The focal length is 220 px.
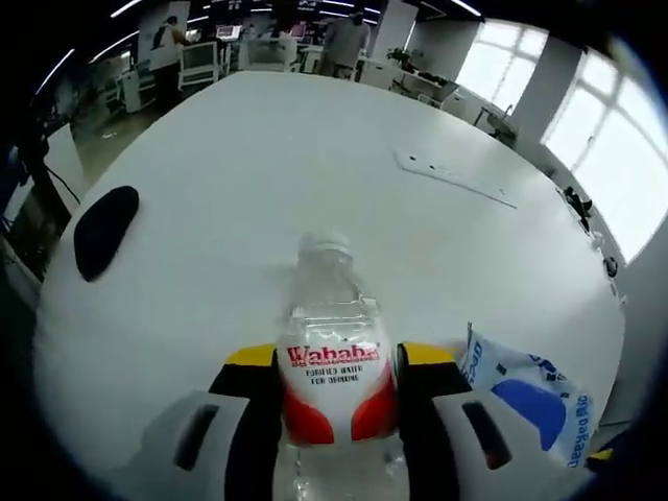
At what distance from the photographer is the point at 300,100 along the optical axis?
1.239 ft

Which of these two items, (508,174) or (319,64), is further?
(319,64)

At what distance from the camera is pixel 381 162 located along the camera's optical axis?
0.28 meters

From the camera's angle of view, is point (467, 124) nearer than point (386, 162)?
No

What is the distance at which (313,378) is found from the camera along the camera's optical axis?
0.232ft

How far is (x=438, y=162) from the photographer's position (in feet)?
1.09

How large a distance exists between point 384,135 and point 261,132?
0.21m

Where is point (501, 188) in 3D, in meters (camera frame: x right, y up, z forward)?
(0.346, 0.130, 0.368)

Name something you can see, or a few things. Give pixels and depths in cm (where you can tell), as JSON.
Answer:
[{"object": "white bench", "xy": [313, 157], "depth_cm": 24.9}, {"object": "clear Wahaha water bottle", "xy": [334, 355]}]

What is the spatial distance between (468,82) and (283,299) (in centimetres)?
459.9

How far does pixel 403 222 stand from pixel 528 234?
0.29 m

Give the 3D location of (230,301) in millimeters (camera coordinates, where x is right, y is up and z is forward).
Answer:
(-74, -35, 132)

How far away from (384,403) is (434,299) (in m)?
0.12

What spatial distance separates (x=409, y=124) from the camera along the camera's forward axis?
42.5cm

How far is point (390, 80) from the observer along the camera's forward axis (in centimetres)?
229.8

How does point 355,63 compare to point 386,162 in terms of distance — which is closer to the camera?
point 386,162

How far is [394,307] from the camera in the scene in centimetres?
15.7

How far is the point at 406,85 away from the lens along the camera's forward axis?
2384mm
